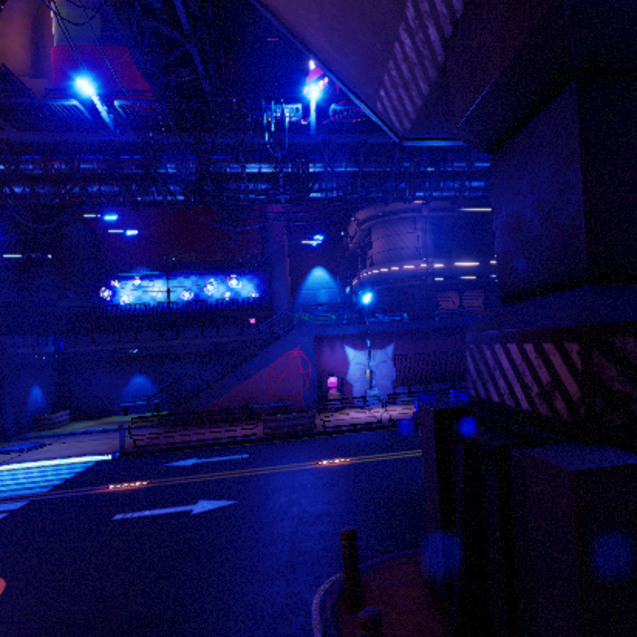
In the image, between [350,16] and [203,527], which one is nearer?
[350,16]

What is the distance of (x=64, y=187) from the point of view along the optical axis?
22.6 meters

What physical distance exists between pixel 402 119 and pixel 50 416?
26.9 meters

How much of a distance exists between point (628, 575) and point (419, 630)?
3.69m

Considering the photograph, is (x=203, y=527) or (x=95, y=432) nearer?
(x=203, y=527)

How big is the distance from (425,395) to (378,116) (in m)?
14.7

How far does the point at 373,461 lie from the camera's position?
15.5 m

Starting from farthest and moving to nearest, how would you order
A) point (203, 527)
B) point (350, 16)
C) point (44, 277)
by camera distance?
point (44, 277)
point (203, 527)
point (350, 16)

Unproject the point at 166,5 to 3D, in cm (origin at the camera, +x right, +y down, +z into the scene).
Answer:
(-444, -942, 1655)

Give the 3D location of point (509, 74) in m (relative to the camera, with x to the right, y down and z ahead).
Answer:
(1.95, -2.43, 4.94)

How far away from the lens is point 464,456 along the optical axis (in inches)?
192

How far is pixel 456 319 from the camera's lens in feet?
91.0

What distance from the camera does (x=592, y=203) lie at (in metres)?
4.27

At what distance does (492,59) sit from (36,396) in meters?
31.0

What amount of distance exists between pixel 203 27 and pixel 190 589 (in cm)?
2017

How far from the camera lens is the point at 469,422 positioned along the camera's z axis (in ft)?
19.3

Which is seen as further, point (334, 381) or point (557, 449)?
point (334, 381)

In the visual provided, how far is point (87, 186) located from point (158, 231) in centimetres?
1868

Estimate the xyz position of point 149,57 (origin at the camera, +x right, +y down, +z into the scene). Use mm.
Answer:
(-4726, -7453, 15721)

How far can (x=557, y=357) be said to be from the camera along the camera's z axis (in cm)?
407

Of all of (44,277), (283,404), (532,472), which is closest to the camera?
(532,472)

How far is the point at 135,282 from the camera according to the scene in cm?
3972

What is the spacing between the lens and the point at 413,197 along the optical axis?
23.7 m
